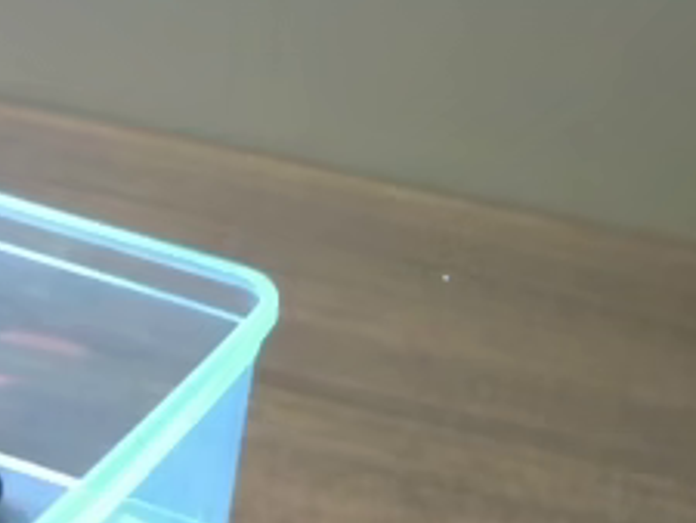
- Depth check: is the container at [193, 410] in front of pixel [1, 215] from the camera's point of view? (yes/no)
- Yes
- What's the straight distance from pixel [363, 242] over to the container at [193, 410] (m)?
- Best guess: 0.309 metres.
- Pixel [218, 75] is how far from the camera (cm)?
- Around 65.0 centimetres.
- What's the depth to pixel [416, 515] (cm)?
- I'd estimate 37.9 centimetres.
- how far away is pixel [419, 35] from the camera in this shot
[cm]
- That's 60.5 centimetres.
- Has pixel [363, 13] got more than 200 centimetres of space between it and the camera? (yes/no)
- No
